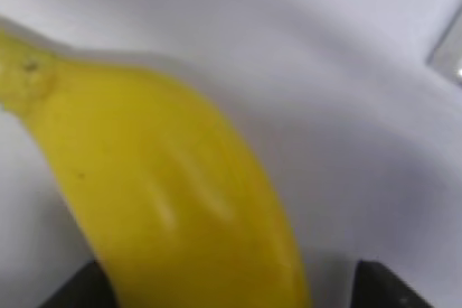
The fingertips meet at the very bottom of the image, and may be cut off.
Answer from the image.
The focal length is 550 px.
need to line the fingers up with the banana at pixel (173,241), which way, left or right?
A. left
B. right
A.
